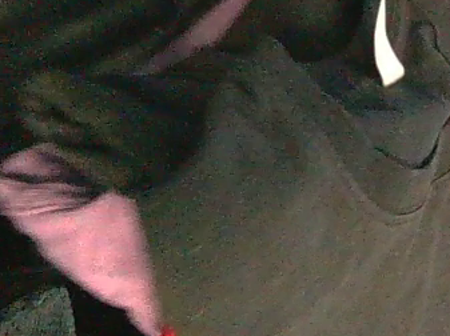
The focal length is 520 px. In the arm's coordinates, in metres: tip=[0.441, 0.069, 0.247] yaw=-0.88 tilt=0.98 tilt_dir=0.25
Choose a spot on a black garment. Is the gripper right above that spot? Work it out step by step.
Black garment: at (326, 252)
Spot straight below the gripper: (101, 326)
Error right in the image ≈ 0.054 m
Error up in the image ≈ 0.024 m
Image right, in the arm's axes = (cos(yaw), sin(yaw)) = (cos(-0.88), sin(-0.88)) = (0.637, -0.771)
Image up, in the arm's axes = (-sin(yaw), cos(yaw)) = (0.771, 0.637)
Move = error right × image right + error up × image up = 0.054 × (0.637, -0.771) + 0.024 × (0.771, 0.637) = (0.053, -0.026) m
Target = tip + move = (0.441, 0.069) + (0.053, -0.026) = (0.494, 0.043) m
Length of the move = √(0.053² + (-0.026)²) = 0.059 m
Lined up (within 0.02 m)? 0.059 ≥ 0.02, so no
